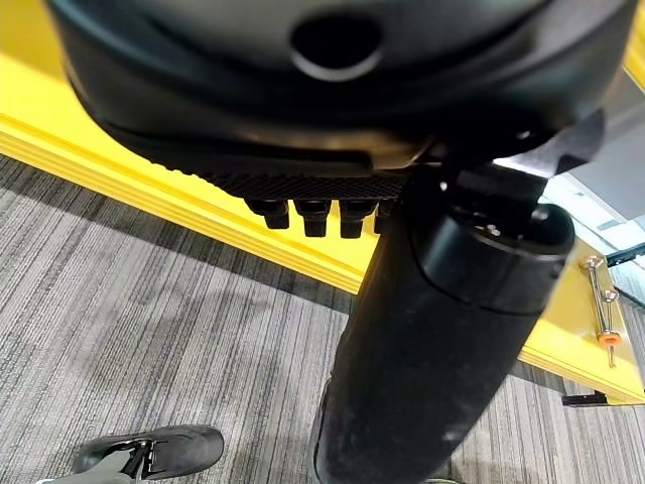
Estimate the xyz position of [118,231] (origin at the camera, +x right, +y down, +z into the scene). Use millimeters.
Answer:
(-373, -43, 527)

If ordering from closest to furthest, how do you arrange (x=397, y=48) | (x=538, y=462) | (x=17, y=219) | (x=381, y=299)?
(x=397, y=48) → (x=381, y=299) → (x=17, y=219) → (x=538, y=462)

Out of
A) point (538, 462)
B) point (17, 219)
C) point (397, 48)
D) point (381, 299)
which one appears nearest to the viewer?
point (397, 48)

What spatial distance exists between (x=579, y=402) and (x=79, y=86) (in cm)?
122.8

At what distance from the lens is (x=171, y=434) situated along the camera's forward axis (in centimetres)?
46.9

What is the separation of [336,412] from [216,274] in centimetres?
54.7

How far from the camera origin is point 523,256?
0.162 feet

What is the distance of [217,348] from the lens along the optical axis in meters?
0.539

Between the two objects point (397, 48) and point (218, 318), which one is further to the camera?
point (218, 318)

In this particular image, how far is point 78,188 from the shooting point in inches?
20.49

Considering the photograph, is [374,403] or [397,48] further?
[374,403]

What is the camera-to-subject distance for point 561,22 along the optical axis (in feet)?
0.122

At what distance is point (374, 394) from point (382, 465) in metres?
0.022

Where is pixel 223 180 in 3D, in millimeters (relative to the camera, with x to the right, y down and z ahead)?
(-28, -18, 75)

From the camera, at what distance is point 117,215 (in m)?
0.533

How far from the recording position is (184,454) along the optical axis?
464mm

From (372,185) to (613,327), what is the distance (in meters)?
1.036

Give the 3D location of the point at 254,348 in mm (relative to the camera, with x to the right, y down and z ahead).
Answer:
(-151, 170, 565)

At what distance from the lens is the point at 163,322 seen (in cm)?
51.5

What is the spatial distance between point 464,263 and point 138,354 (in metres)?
0.571

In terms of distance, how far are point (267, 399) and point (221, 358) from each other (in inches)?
4.37

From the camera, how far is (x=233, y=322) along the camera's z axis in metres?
0.563

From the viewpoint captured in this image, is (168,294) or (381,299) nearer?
(381,299)
